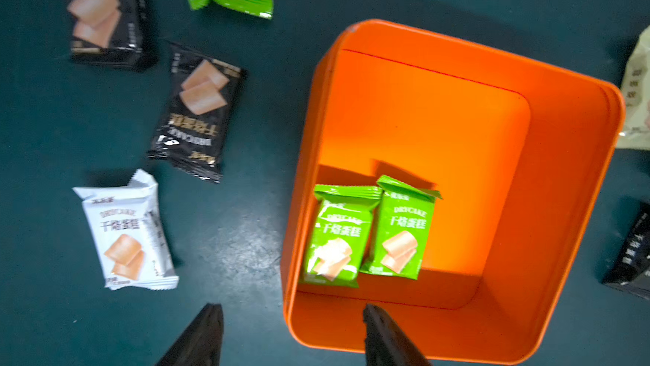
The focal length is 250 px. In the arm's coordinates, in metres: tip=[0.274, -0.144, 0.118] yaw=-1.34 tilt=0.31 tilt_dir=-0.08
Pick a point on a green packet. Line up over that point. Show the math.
Green packet: at (397, 250)
Where the gripper would land: (285, 251)
Gap right in the image ≈ 0.090 m
Gap up in the image ≈ -0.018 m
Image right, in the arm's axes = (cos(yaw), sin(yaw)) = (cos(-1.34), sin(-1.34)) = (0.229, -0.973)
Image up, in the arm's axes = (-sin(yaw), cos(yaw)) = (0.973, 0.229)
Move = gap right × image right + gap up × image up = 0.090 × (0.229, -0.973) + (-0.018) × (0.973, 0.229) = (0.003, -0.092) m
New position = tip + move = (0.274, -0.144) + (0.003, -0.092) = (0.277, -0.236) m
Distance to move = √(0.003² + (-0.092)²) = 0.092 m
Already lined up (within 0.02 m)? 0.092 ≥ 0.02, so no
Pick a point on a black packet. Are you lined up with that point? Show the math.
Black packet: at (190, 135)
Where the gripper would land: (285, 251)
Gap right in the image ≈ -0.063 m
Gap up in the image ≈ 0.066 m
Image right, in the arm's axes = (cos(yaw), sin(yaw)) = (cos(-1.34), sin(-1.34)) = (0.229, -0.973)
Image up, in the arm's axes = (-sin(yaw), cos(yaw)) = (0.973, 0.229)
Move = gap right × image right + gap up × image up = -0.063 × (0.229, -0.973) + 0.066 × (0.973, 0.229) = (0.050, 0.076) m
New position = tip + move = (0.274, -0.144) + (0.050, 0.076) = (0.324, -0.068) m
Distance to move = √(0.050² + 0.076²) = 0.091 m
Lined up (within 0.02 m)? 0.091 ≥ 0.02, so no
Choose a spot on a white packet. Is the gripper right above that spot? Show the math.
White packet: at (120, 209)
Where the gripper would land: (285, 251)
Gap right in the image ≈ -0.113 m
Gap up in the image ≈ 0.019 m
Image right, in the arm's axes = (cos(yaw), sin(yaw)) = (cos(-1.34), sin(-1.34)) = (0.229, -0.973)
Image up, in the arm's axes = (-sin(yaw), cos(yaw)) = (0.973, 0.229)
Move = gap right × image right + gap up × image up = -0.113 × (0.229, -0.973) + 0.019 × (0.973, 0.229) = (-0.007, 0.114) m
New position = tip + move = (0.274, -0.144) + (-0.007, 0.114) = (0.267, -0.030) m
Distance to move = √((-0.007)² + 0.114²) = 0.114 m
Lined up (within 0.02 m)? 0.114 ≥ 0.02, so no
